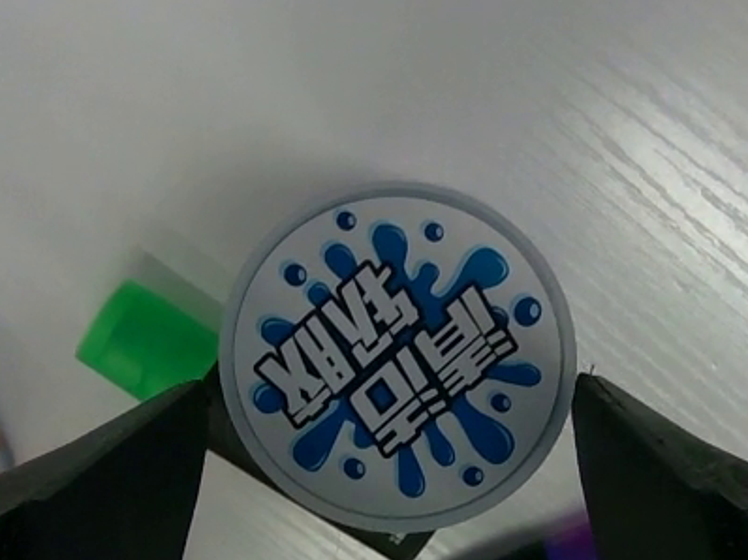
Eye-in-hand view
- Looking down from my wrist, is the green highlighter located at x=141, y=341 off to my left?
- Yes.
- Depth reading at the green highlighter located at x=141, y=341 in mm?
- 190 mm.
